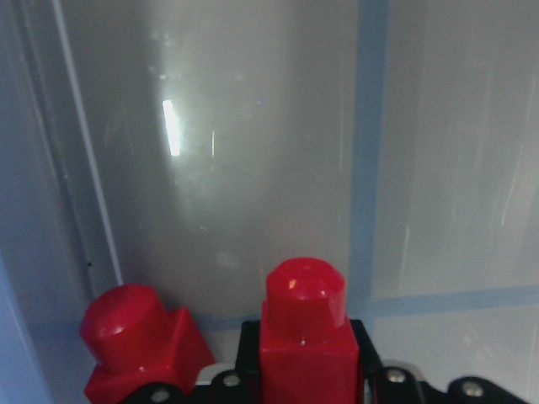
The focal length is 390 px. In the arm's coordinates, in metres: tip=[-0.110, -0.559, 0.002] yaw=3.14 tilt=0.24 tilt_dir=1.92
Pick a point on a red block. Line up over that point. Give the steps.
Red block: at (309, 349)
Going straight down, the gripper lands at: (298, 327)
Error right in the image ≈ -0.003 m
Error up in the image ≈ 0.026 m, ignoring height (the point only appears below the landing spot because of the viewpoint)
Image right, in the arm's axes = (cos(yaw), sin(yaw)) = (cos(3.14), sin(3.14)) = (-1.000, 0.002)
Image up, in the arm's axes = (-sin(yaw), cos(yaw)) = (-0.002, -1.000)
Move = error right × image right + error up × image up = -0.003 × (-1.000, 0.002) + 0.026 × (-0.002, -1.000) = (0.003, -0.026) m
Goal = tip + move = (-0.110, -0.559) + (0.003, -0.026) = (-0.107, -0.585) m
Distance to move = √(0.003² + (-0.026)²) = 0.026 m
Lined up before the move (within 0.02 m)? 0.026 ≥ 0.02, so no
